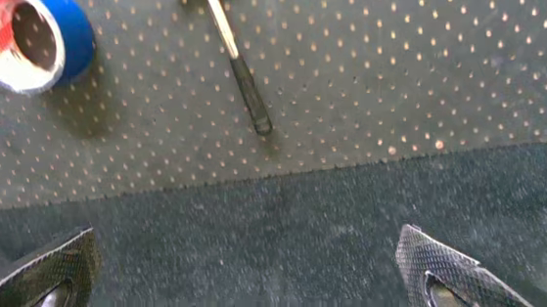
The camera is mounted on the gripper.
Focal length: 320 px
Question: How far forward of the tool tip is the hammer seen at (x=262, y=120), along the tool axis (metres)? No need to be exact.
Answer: 0.22 metres.

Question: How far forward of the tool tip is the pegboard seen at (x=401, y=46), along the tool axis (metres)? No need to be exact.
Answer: 0.24 metres.

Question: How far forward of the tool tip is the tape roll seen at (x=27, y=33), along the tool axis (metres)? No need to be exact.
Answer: 0.25 metres.

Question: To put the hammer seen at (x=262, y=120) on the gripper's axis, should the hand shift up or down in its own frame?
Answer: Down.

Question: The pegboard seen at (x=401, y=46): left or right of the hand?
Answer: Right.

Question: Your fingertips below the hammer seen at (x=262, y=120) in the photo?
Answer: Yes.

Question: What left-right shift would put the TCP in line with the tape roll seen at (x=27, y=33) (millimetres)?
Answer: Left 224 millimetres.

